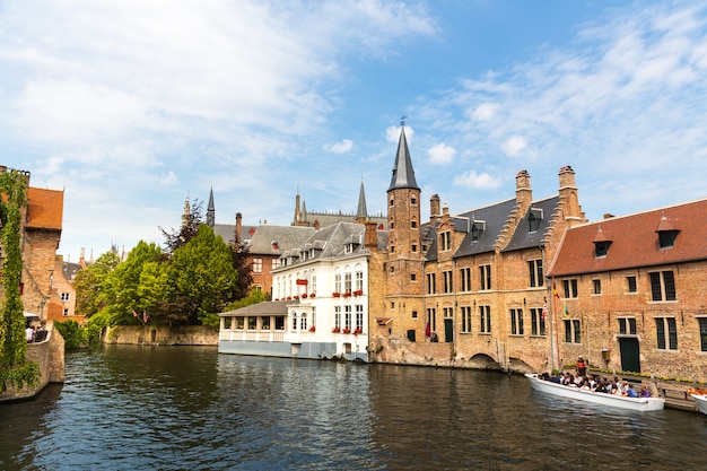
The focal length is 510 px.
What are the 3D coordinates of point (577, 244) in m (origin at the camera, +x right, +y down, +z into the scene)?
(15.34, 0.62, 34.88)

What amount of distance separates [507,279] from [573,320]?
6.08m

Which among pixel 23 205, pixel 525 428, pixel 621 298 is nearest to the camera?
pixel 525 428

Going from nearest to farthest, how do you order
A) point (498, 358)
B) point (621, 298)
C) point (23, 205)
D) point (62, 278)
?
point (23, 205) < point (621, 298) < point (498, 358) < point (62, 278)

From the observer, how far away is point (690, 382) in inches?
1003

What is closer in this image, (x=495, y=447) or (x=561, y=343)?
(x=495, y=447)

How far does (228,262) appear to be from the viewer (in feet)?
219

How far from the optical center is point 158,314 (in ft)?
216

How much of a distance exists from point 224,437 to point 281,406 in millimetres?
6221

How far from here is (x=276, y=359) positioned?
49094mm

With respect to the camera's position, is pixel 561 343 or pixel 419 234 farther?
pixel 419 234

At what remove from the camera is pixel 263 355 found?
52750mm

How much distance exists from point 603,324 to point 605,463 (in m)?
16.8

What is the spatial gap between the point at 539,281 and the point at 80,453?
96.7 ft

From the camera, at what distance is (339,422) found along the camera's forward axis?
862 inches

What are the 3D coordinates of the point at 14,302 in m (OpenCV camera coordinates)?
(-16.26, 3.19, 24.42)

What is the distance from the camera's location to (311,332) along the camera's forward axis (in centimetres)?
4956

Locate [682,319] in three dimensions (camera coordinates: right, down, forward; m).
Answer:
(17.46, 4.43, 27.03)

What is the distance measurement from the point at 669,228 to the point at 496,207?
16.3 meters

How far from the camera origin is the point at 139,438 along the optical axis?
19422 millimetres

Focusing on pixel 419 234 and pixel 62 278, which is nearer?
pixel 419 234

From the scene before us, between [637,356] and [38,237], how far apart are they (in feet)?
143

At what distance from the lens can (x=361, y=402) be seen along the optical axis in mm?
26281
